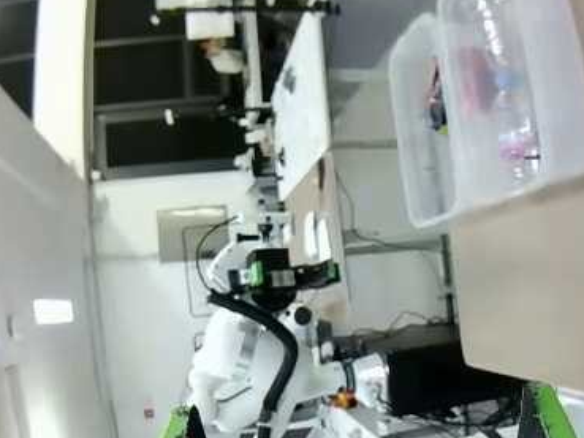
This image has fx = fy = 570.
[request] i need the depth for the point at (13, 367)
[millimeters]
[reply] 2871 millimeters.
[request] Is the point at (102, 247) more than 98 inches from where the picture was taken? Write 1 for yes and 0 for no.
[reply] 1
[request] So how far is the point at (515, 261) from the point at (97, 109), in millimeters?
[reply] 4590 millimeters.
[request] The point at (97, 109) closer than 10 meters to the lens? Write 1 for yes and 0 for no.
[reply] 1
